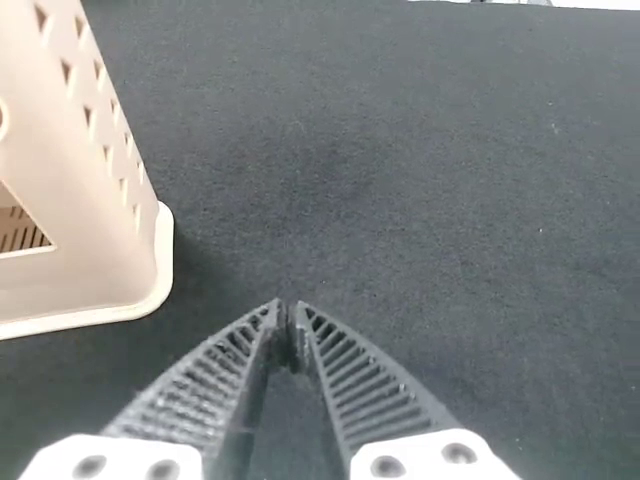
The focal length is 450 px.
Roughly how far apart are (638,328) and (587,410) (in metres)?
0.049

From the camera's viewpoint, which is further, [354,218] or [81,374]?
[354,218]

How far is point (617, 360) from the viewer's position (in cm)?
19.1

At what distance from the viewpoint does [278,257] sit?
8.84 inches

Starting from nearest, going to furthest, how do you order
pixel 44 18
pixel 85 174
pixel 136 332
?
pixel 44 18 < pixel 85 174 < pixel 136 332

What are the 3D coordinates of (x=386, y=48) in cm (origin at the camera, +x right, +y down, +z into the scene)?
(5.3, -13.6, 33.3)

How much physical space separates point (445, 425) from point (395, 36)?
0.318 m

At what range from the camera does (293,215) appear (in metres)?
0.241

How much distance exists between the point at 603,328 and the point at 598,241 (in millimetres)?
49

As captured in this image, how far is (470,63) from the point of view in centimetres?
31.9

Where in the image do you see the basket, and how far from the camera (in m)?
(81, 199), 0.142 m

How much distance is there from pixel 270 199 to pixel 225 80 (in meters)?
0.115

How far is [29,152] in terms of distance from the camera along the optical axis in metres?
0.122

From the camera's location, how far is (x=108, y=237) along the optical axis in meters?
0.160

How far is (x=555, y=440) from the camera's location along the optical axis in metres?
0.173

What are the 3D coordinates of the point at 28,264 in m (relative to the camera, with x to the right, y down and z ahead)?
(-0.102, 0.011, 0.162)

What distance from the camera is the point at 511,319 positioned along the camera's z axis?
0.203 meters

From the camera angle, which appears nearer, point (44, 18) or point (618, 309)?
point (44, 18)
